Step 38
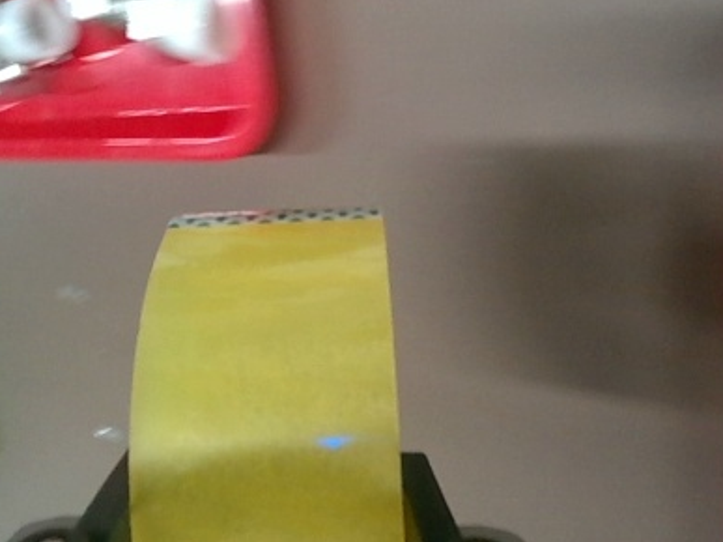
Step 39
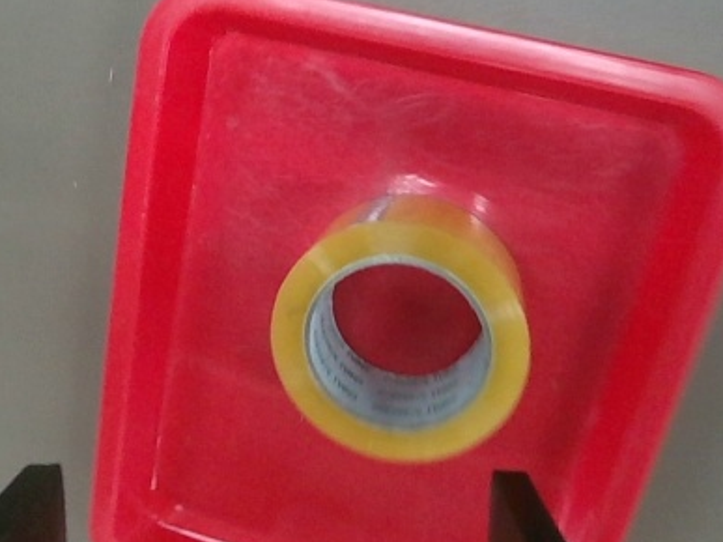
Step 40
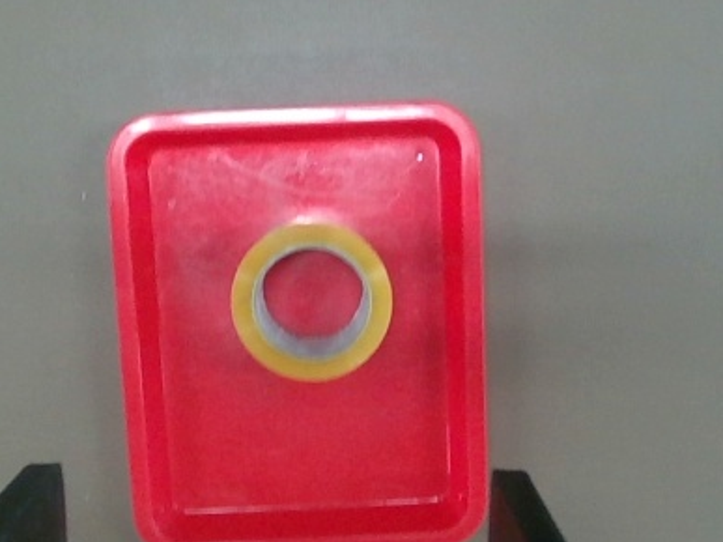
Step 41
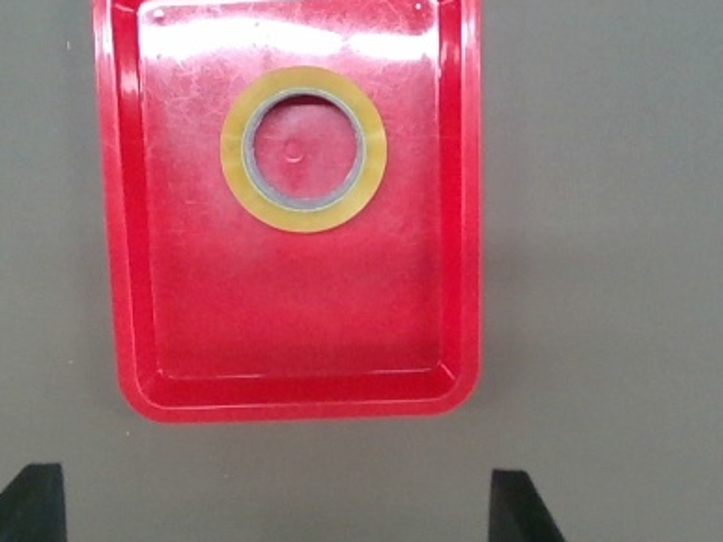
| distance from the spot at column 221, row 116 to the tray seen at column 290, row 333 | 17.0 cm |
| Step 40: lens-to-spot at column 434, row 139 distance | 53.0 cm |
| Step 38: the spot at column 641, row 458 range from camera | 35.6 cm |
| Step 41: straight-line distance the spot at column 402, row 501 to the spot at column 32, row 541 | 48.0 cm |
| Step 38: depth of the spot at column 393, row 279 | 39.9 cm |
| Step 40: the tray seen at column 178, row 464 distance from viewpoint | 56.7 cm |
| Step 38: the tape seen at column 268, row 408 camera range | 13.9 cm |
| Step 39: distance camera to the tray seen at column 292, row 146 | 34.4 cm |
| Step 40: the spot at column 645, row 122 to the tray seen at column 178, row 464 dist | 44.3 cm |
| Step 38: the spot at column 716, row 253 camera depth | 30.4 cm |
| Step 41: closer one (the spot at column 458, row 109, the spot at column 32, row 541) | the spot at column 32, row 541 |
